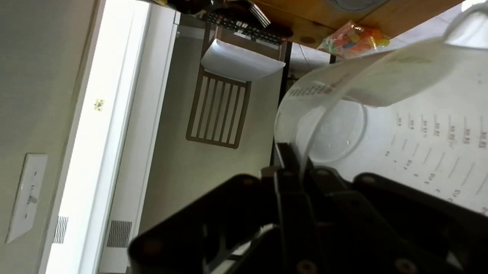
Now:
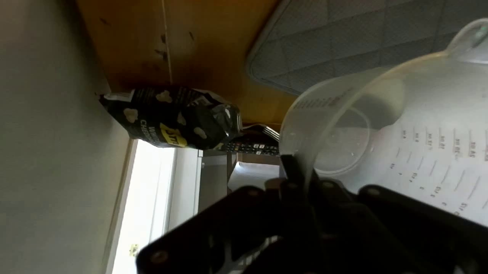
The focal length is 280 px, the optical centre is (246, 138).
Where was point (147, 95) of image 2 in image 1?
out of view
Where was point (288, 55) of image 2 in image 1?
out of view
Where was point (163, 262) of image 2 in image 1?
on the gripper
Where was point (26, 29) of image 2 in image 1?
out of view
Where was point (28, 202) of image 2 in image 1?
out of view
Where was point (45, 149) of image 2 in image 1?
out of view
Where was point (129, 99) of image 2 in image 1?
out of view
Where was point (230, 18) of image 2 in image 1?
out of view
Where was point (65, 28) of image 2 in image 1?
out of view
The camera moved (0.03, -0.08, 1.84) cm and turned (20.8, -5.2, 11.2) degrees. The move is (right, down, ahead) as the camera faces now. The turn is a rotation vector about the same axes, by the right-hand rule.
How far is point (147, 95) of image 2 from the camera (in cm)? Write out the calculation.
In image 1: out of view, so can't triangulate
Estimated depth ≈ 35.3 cm
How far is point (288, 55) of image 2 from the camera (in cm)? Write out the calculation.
In image 1: out of view, so can't triangulate
Estimated depth ≈ 32.3 cm
